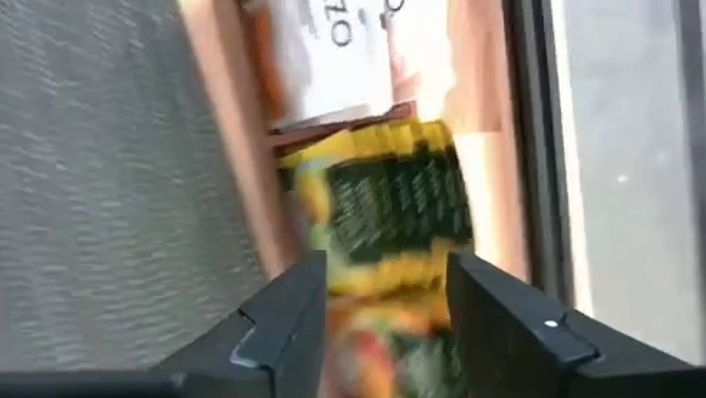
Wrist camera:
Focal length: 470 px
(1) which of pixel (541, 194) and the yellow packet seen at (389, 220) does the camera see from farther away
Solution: Pixel (541, 194).
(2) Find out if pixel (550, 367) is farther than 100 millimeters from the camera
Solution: Nope.
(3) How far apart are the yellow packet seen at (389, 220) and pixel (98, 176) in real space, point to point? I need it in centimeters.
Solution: About 14.9 centimeters.
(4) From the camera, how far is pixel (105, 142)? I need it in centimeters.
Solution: About 23.2 centimeters.
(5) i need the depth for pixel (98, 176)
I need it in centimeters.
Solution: About 23.2 centimeters.
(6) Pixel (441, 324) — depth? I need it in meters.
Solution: About 0.202 meters.
